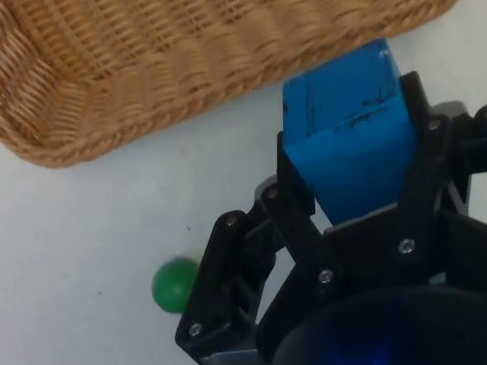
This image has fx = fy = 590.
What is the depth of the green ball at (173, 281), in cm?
46.1
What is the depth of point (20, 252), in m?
0.503
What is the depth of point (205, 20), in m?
0.372
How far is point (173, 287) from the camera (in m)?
0.465
